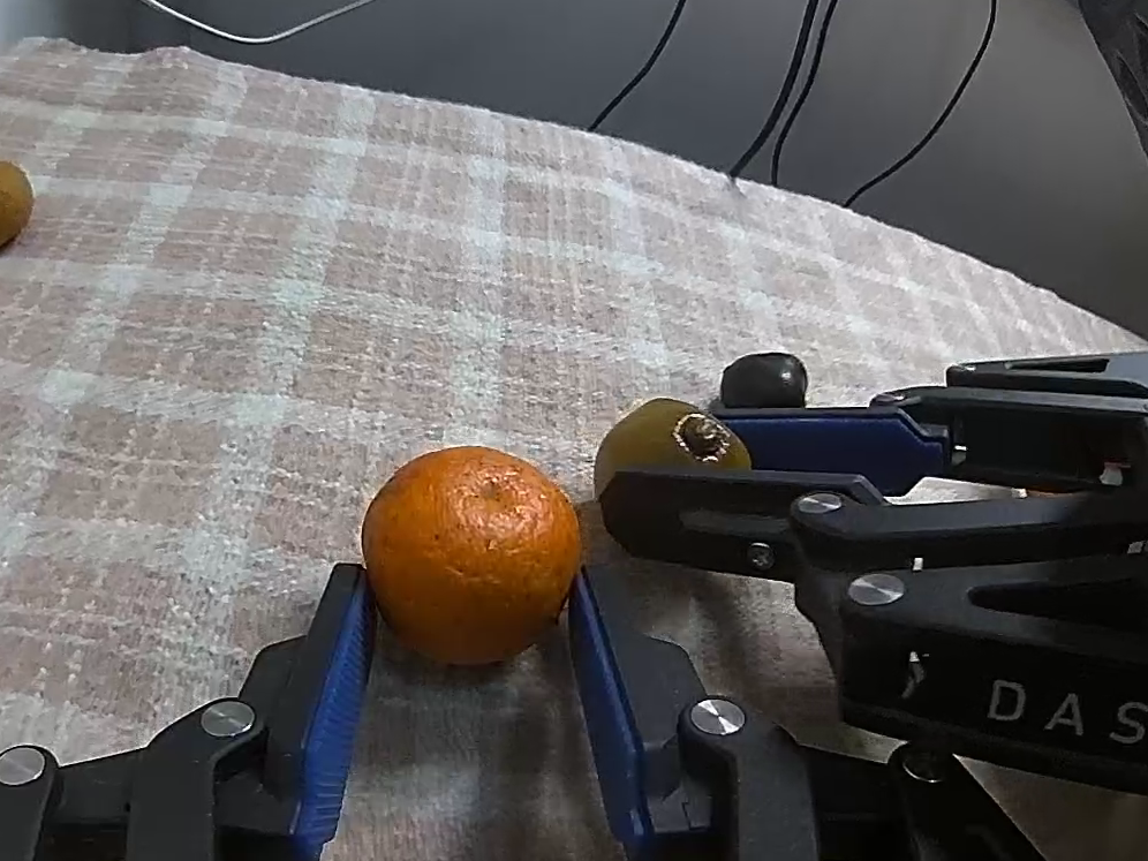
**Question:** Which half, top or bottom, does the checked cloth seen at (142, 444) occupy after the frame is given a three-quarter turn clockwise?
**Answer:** bottom

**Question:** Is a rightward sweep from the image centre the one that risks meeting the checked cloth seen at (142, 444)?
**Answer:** no

